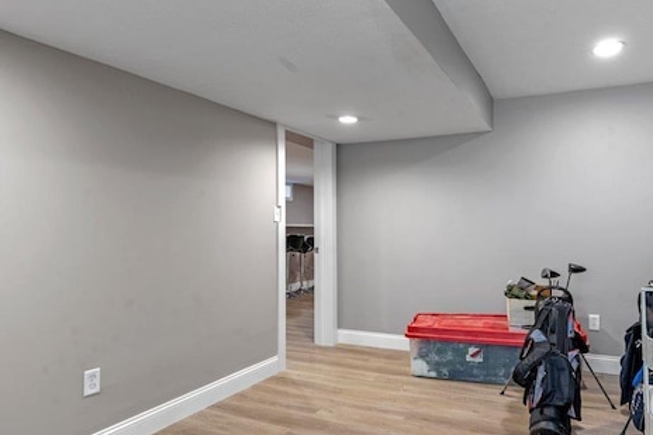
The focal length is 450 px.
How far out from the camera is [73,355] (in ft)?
7.79

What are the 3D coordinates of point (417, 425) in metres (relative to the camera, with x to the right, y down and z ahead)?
(0.55, 1.26, 2.62)

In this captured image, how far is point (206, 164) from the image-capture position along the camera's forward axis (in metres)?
3.15

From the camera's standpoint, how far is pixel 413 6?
1.95m

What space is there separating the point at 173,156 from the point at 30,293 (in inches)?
43.3

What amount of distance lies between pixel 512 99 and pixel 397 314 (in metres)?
2.25

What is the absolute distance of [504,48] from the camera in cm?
273

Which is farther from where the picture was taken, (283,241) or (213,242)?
(283,241)

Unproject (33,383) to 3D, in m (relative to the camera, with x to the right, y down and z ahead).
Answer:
(-1.35, 0.77, 2.21)

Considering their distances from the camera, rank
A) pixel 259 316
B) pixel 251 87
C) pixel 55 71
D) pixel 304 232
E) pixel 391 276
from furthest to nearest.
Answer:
1. pixel 304 232
2. pixel 391 276
3. pixel 259 316
4. pixel 251 87
5. pixel 55 71

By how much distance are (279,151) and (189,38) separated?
1.68 meters

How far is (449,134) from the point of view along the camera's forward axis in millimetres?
4033

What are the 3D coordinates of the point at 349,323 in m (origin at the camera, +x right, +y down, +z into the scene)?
(0.25, 1.09, 4.58)

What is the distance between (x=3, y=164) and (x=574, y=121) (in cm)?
375

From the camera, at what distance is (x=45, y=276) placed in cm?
228

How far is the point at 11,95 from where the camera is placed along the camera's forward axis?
2182 mm

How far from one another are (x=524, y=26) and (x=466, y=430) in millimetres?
2325

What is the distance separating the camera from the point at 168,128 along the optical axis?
289 centimetres

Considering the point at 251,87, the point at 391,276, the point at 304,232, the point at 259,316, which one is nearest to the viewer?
the point at 251,87

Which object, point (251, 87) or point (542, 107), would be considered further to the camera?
point (542, 107)

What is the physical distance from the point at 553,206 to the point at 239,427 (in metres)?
2.90

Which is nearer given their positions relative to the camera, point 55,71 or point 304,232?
point 55,71

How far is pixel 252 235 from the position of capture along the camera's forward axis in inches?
139
